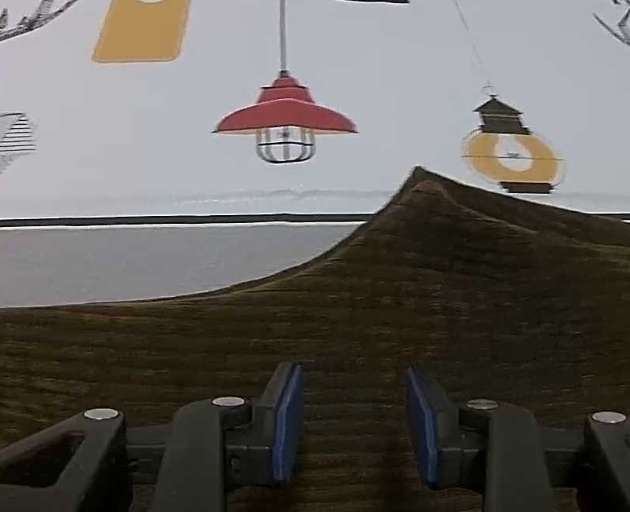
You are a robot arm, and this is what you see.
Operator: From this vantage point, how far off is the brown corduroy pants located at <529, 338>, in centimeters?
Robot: The camera is 21.9 centimeters from the brown corduroy pants located at <529, 338>.
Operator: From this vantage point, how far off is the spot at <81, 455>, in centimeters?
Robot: The camera is 8.3 centimeters from the spot at <81, 455>.
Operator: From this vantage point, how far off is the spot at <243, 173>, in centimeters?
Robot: The camera is 30.7 centimeters from the spot at <243, 173>.
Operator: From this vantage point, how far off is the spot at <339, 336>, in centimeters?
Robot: The camera is 21.7 centimeters from the spot at <339, 336>.
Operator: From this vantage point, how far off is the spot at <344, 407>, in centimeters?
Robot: The camera is 20.1 centimeters from the spot at <344, 407>.
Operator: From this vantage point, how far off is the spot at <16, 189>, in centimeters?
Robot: The camera is 29.0 centimeters from the spot at <16, 189>.
